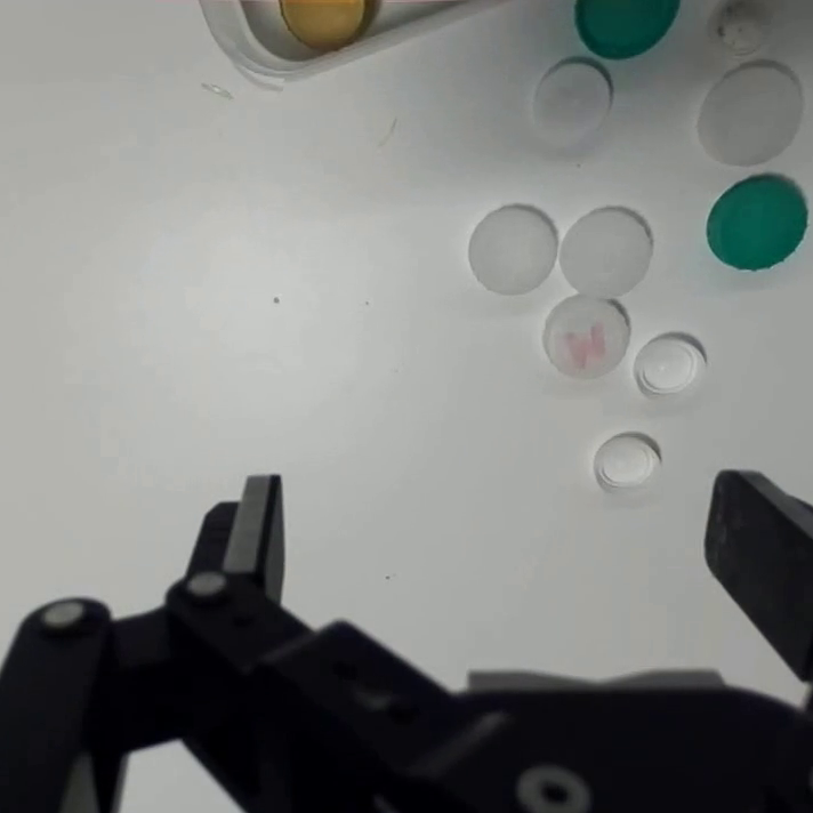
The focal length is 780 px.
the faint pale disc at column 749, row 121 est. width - 0.04m
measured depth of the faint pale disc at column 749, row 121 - 0.33m
